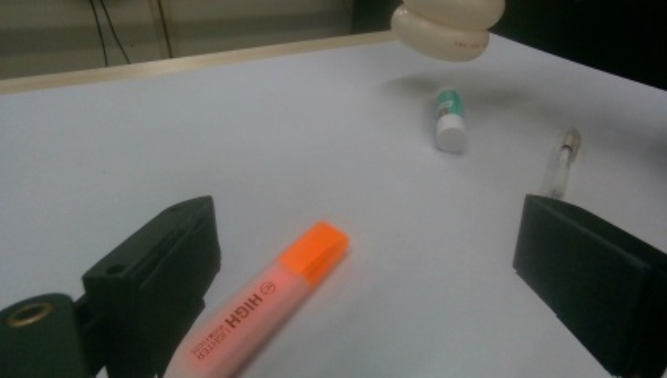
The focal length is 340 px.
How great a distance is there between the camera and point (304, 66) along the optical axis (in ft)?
1.40

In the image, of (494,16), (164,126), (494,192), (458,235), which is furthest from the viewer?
(494,16)

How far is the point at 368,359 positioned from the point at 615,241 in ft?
0.41

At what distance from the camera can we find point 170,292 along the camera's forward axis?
0.227 feet

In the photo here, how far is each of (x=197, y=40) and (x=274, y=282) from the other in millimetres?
1501

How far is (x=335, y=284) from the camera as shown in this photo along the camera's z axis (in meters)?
0.19

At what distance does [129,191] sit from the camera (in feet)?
0.77

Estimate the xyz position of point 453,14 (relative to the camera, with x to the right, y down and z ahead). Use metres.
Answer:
(0.111, -0.161, 0.313)

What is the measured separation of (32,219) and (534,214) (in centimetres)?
26.6

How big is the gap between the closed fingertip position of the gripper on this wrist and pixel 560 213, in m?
0.06

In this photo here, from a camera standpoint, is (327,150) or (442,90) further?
(442,90)

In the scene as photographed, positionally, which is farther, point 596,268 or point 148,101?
point 148,101

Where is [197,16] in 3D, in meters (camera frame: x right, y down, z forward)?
(-0.545, -0.691, 1.358)

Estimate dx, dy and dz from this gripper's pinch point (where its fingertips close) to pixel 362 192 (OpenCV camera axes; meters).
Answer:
(0.012, -0.005, 0.140)

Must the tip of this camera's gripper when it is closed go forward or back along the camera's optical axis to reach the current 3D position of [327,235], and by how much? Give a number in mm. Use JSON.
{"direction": "forward", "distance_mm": 86}

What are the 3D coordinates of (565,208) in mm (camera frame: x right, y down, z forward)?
(56, 5, 82)

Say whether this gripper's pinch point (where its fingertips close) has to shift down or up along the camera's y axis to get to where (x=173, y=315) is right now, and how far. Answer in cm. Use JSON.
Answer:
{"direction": "down", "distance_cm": 1.9}

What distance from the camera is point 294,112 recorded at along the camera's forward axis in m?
0.34

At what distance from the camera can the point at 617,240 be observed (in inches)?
2.68

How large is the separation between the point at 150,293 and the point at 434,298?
0.16 m

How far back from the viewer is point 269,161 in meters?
0.27

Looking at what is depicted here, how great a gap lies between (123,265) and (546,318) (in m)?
0.21

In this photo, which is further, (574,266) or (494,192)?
(494,192)

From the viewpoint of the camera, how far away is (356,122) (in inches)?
13.15

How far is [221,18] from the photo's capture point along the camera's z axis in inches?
55.73

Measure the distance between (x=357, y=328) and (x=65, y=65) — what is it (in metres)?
1.45

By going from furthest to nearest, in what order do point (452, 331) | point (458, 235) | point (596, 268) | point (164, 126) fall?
point (164, 126) → point (458, 235) → point (452, 331) → point (596, 268)
